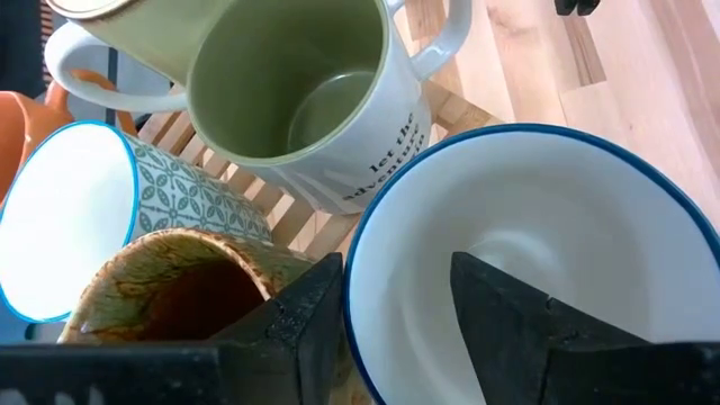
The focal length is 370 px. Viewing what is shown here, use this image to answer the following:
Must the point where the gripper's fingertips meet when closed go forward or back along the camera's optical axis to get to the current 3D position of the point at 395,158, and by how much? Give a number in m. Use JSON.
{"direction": "forward", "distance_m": 0.055}

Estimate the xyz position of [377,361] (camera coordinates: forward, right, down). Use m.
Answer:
(0.103, 0.004, 0.044)

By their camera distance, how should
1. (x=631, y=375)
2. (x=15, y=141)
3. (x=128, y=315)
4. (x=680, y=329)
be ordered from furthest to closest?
1. (x=15, y=141)
2. (x=128, y=315)
3. (x=680, y=329)
4. (x=631, y=375)

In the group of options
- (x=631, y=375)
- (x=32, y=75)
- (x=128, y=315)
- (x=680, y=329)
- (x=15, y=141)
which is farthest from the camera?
(x=32, y=75)

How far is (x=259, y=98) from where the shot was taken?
0.660 feet

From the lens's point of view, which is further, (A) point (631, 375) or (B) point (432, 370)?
(B) point (432, 370)

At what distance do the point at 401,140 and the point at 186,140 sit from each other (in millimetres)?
186

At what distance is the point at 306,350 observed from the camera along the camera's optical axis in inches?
2.52

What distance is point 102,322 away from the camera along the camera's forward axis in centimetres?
12.3

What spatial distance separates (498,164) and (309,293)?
0.068 metres

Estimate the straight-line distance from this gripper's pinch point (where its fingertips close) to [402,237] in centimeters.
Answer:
1.1

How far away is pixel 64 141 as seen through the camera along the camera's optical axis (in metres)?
0.159

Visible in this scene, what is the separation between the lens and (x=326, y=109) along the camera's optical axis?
21.7 cm

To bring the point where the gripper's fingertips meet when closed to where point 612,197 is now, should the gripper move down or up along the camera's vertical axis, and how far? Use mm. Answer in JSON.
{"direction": "up", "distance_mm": 22}

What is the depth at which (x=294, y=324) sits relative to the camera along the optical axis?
0.064 meters

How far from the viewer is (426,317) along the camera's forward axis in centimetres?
12.1

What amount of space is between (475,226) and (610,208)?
40mm

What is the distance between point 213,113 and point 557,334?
0.165 meters

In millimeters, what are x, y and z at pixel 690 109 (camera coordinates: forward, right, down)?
(218, 198, -59)

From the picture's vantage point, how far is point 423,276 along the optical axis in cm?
12.3

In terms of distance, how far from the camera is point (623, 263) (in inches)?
4.20

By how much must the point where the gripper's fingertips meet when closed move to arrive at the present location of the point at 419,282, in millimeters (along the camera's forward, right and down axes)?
(13, 8, 7)

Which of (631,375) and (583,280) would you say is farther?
(583,280)

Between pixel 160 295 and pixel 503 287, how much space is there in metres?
0.125

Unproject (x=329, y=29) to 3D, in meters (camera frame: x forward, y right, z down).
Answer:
(0.191, -0.018, -0.093)

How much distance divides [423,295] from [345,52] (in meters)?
0.146

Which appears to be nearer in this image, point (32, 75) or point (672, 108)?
point (672, 108)
